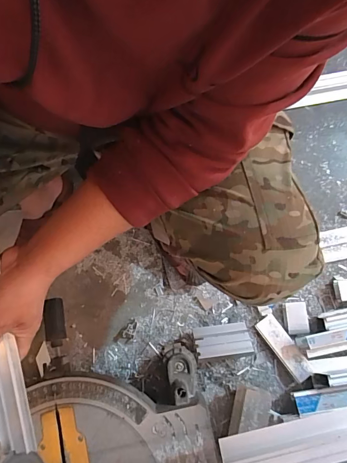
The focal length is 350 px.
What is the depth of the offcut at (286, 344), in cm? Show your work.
Endpoints: (262, 319), (308, 378)
Real span ≈ 15.3 cm
Span in the image = sqrt((308 - 262)^2 + (378 - 319)^2) = 75 px
Distance = focal length * real span / span in the image = 350 * 15.3 / 75 = 71.4 cm
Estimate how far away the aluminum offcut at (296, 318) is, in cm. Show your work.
Endpoints: (296, 301), (296, 335)
Real span ≈ 7.2 cm
Span in the image = 335 - 301 = 34 px
Distance = focal length * real span / span in the image = 350 * 7.2 / 34 = 74.1 cm
